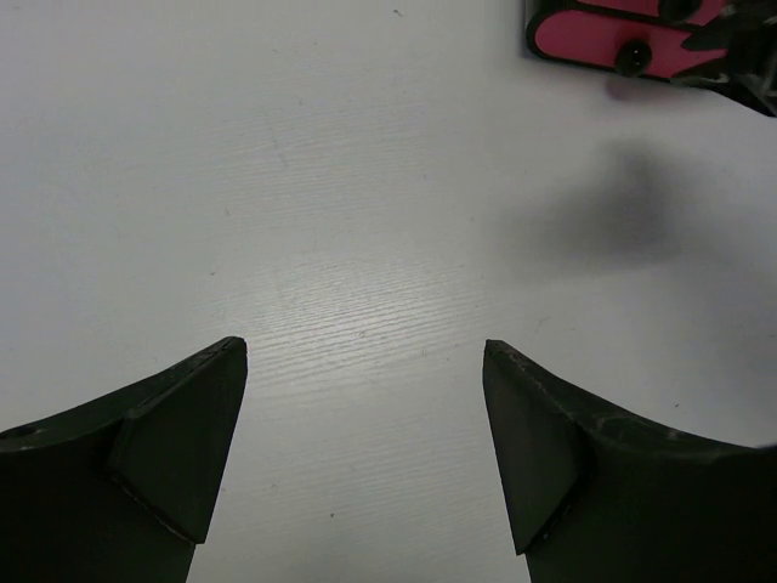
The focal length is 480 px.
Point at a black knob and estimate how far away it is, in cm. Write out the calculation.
Location: (633, 61)
Edge pixels: (618, 53), (648, 63)
Apparent size = sqrt((648 - 618)^2 + (63 - 53)^2) = 32 px
True size ≈ 2.8 cm
Distance from the camera = focal length * true size / apparent size = 480 * 2.8 / 32 = 42.0 cm
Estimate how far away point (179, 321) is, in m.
0.35
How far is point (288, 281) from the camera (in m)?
0.37
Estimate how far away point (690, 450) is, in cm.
6.2
